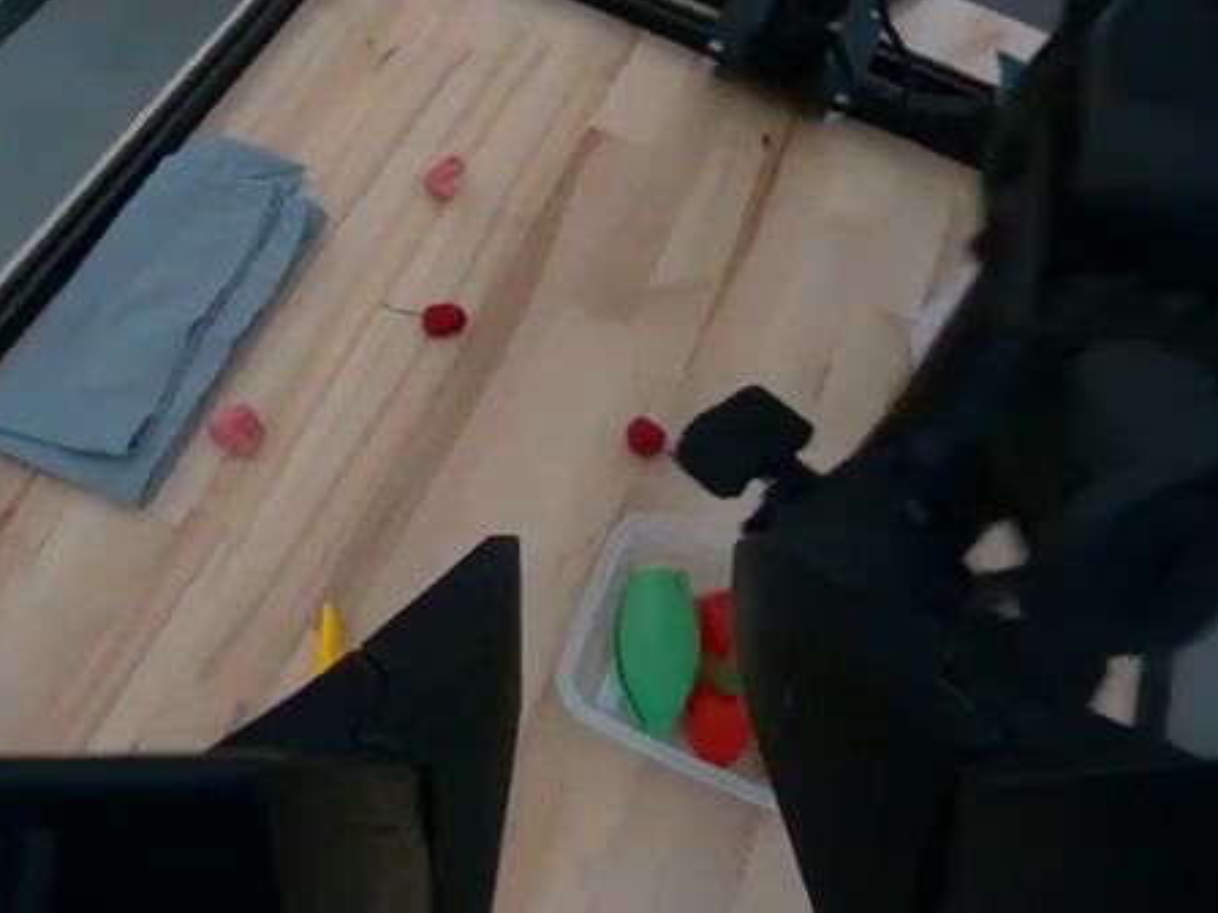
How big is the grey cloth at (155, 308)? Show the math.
Physical span: about 24.9 cm
Endpoints: (52, 473), (254, 151)
Apparent span = sqrt((254 - 52)^2 + (473 - 151)^2) = 380 px
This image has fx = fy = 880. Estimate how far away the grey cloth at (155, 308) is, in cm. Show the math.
Distance from the camera = focal length * physical span / apparent span = 880 * 24.9 / 380 = 57.7 cm
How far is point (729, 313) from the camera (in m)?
0.619
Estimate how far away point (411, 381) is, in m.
0.568
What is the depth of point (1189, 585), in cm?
24.0
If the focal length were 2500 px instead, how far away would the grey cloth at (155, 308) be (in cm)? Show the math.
Distance from the camera = focal length * physical span / apparent span = 2500 * 24.9 / 380 = 163.8 cm
